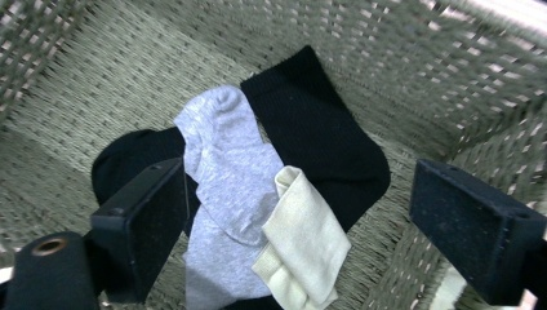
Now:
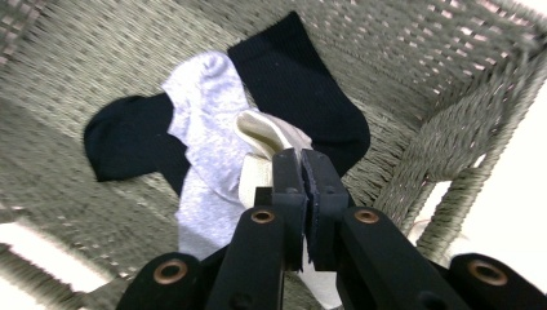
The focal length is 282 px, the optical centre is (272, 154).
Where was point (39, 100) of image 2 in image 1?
[52, 133]
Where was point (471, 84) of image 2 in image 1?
[501, 121]
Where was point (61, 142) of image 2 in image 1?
[69, 176]
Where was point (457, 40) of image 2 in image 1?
[485, 77]
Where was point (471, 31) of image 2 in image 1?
[501, 68]
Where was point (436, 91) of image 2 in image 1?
[460, 126]
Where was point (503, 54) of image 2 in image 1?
[538, 92]
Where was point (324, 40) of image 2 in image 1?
[339, 74]
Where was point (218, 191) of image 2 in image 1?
[229, 233]
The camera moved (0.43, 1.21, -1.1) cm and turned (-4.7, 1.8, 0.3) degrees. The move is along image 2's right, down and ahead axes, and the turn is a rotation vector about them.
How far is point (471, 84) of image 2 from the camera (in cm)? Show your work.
Match in image 1: (501, 121)
Lens distortion: small
Without the rotation = (501, 121) rotated by (4.7, -1.8, -0.3) degrees = (489, 97)
Shift in x = 489 − 471 = 18 px
Pixels from centre = 489 − 272 = 217 px
Depth = (focal length × move right − pixels from centre × move ahead) / shift = (282 × 0.43 − 217 × (-1.1)) / 18 = (121.26 − (-238.7)) / 18 = 359.96 / 18 = 20.0 cm
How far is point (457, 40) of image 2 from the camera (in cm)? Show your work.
Match in image 1: (485, 77)
Lens distortion: small
Without the rotation = (485, 77) rotated by (4.7, -1.8, -0.3) degrees = (476, 53)
Shift in x = 476 − 457 = 19 px
Pixels from centre = 476 − 272 = 204 px
Depth = (focal length × move right − pixels from centre × move ahead) / shift = (282 × 0.43 − 204 × (-1.1)) / 19 = (121.26 − (-224.4)) / 19 = 345.66 / 19 = 18.2 cm
